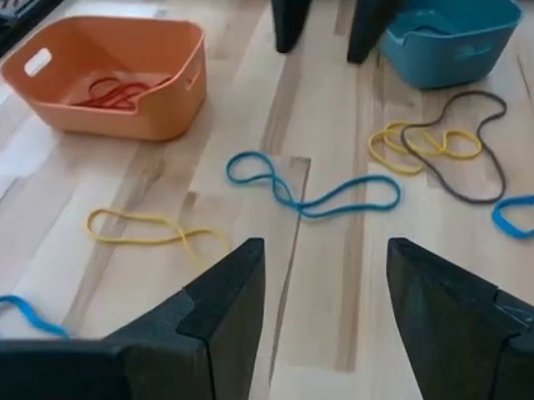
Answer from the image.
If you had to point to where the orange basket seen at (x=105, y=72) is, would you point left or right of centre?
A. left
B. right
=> A. left
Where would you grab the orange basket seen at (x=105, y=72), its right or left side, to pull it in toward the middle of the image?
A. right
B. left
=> A. right
